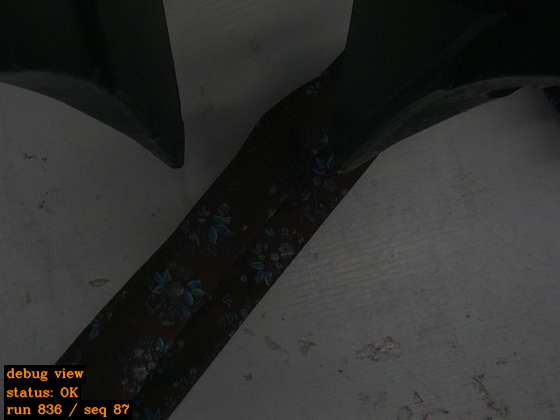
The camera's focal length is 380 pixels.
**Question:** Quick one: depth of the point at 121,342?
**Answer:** 7.1 inches

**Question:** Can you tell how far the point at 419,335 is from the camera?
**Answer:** 7.4 inches

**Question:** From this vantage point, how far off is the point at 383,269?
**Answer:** 7.5 inches

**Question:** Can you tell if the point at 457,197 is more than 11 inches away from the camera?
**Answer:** no

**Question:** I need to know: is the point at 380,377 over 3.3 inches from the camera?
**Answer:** yes

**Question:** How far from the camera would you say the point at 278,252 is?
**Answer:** 7.4 inches

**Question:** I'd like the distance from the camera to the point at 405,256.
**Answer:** 7.5 inches

